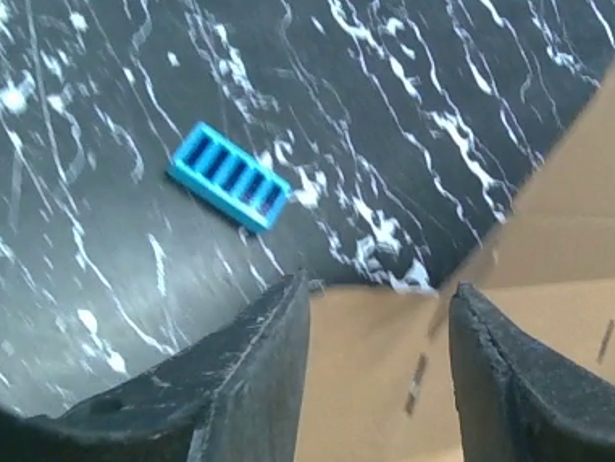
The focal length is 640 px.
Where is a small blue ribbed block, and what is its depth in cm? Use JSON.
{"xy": [210, 165], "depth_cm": 32.1}
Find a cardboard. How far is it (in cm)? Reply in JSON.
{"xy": [598, 265], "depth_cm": 33.2}
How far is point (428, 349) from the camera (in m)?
0.28
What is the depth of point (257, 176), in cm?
33.2
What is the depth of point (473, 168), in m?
0.43
